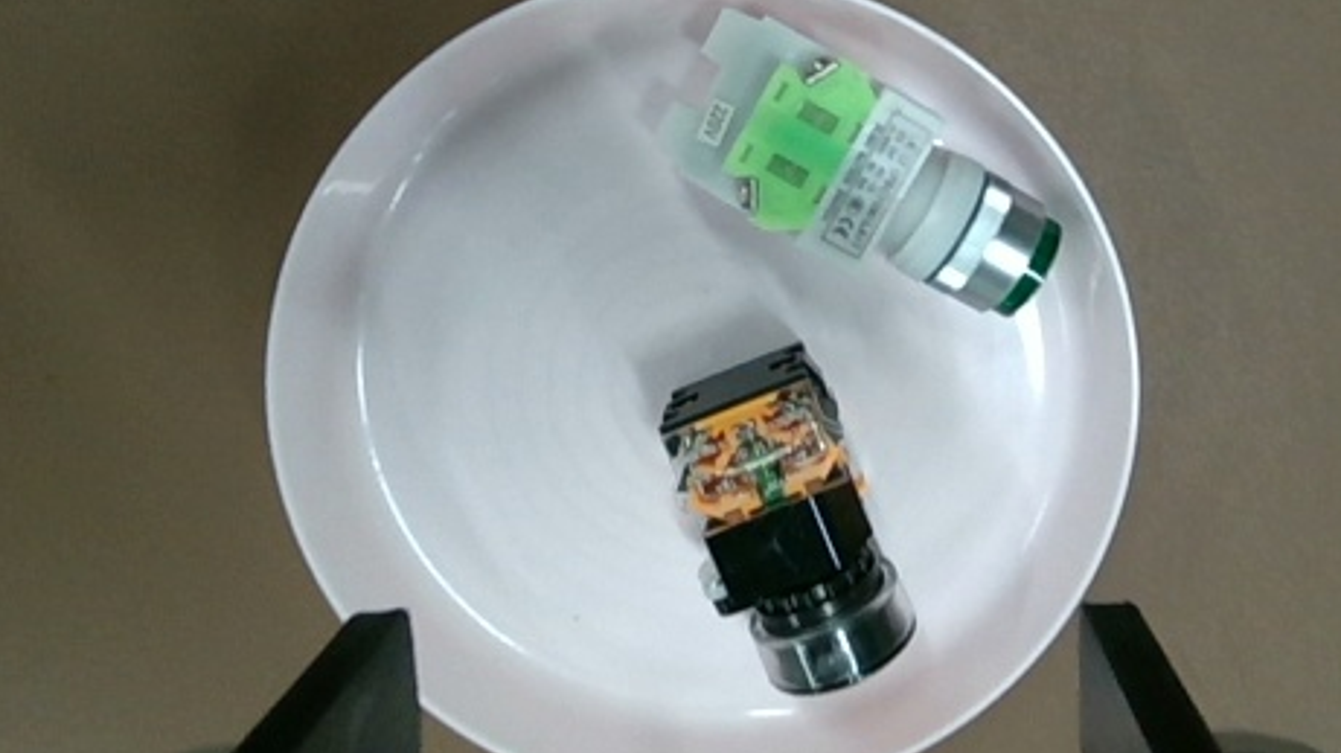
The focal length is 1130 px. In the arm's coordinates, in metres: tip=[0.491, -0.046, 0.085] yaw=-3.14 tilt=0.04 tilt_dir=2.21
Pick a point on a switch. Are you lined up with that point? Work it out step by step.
Switch: pixel (781, 504)
Where the gripper would land: (756, 462)
Offset right in the image ≈ 0.004 m
Offset up in the image ≈ -0.008 m
Image right, in the arm's axes = (cos(yaw), sin(yaw)) = (cos(-3.14), sin(-3.14)) = (-1.000, -0.002)
Image up, in the arm's axes = (-sin(yaw), cos(yaw)) = (0.002, -1.000)
Move = offset right · image right + offset up · image up = 0.004 · (-1.000, -0.002) + (-0.008) · (0.002, -1.000) = (-0.004, 0.008) m
Target = tip + move = (0.491, -0.046) + (-0.004, 0.008) = (0.487, -0.038) m
Distance to move = √((-0.004)² + 0.008²) = 0.009 m
Lined up (within 0.02 m)? 0.009 < 0.02, so yes
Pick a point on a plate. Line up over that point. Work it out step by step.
Plate: pixel (408, 388)
Where the gripper would land: (756, 462)
Offset right in the image ≈ -0.078 m
Offset up in the image ≈ 0.010 m
Image right, in the arm's axes = (cos(yaw), sin(yaw)) = (cos(-3.14), sin(-3.14)) = (-1.000, -0.002)
Image up, in the arm's axes = (-sin(yaw), cos(yaw)) = (0.002, -1.000)
Move = offset right · image right + offset up · image up = -0.078 · (-1.000, -0.002) + 0.010 · (0.002, -1.000) = (0.078, -0.010) m
Target = tip + move = (0.491, -0.046) + (0.078, -0.010) = (0.569, -0.056) m
Distance to move = √(0.078² + (-0.010)²) = 0.079 m
Lined up to begin with (within 0.02 m)? 0.079 ≥ 0.02, so no
